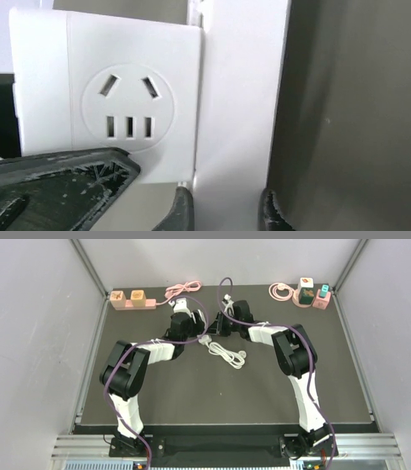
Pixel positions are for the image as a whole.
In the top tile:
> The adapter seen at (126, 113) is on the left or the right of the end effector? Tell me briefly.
Going by the photo, left.
